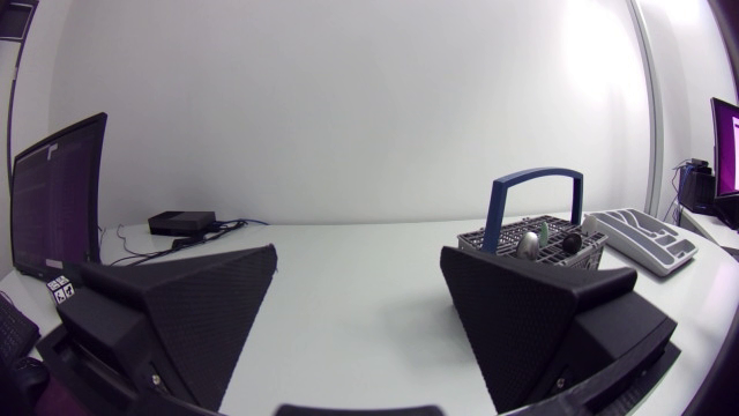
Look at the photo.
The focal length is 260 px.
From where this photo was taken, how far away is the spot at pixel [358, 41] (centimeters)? It's 70.6 centimetres away.
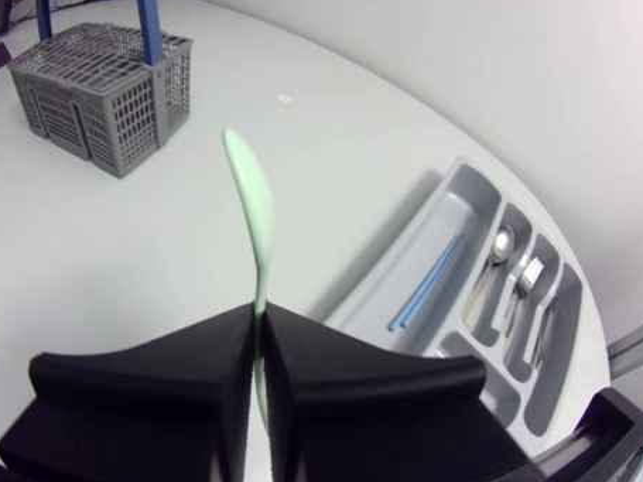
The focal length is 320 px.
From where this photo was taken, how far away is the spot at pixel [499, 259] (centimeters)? It's 39.0 centimetres away.
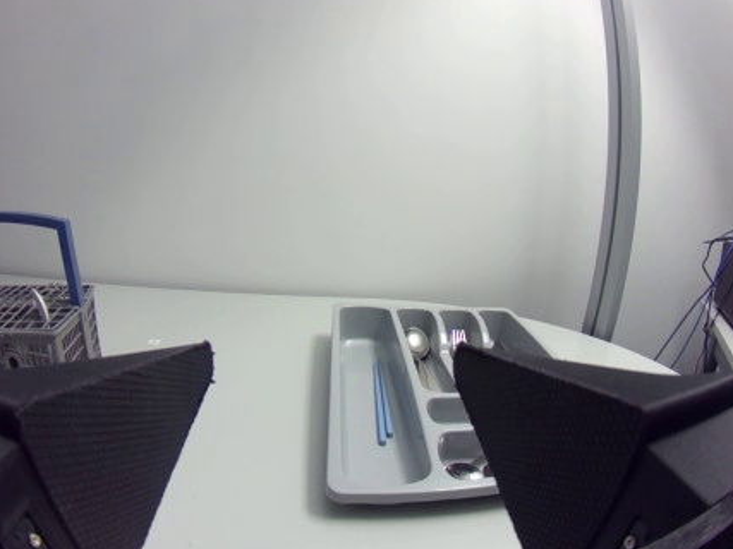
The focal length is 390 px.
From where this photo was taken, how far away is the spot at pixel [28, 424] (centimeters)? It's 3.4 centimetres away.
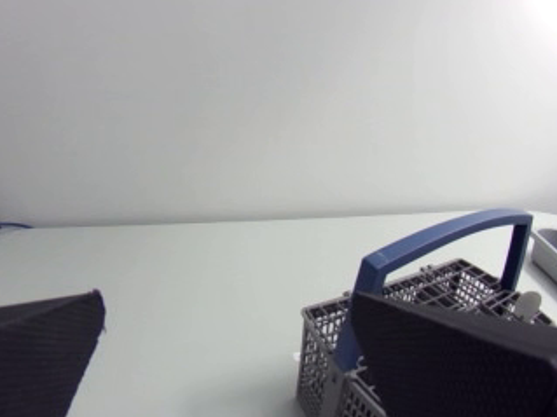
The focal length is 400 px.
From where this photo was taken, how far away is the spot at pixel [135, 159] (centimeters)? It's 70.2 centimetres away.
